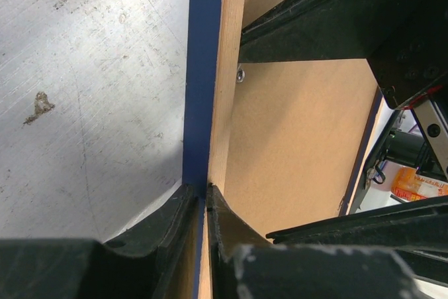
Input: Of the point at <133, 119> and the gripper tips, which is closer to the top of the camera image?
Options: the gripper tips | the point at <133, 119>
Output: the point at <133, 119>
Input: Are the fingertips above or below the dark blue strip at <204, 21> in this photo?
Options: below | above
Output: below
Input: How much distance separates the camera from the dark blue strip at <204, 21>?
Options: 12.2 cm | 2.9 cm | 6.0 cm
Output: 12.2 cm
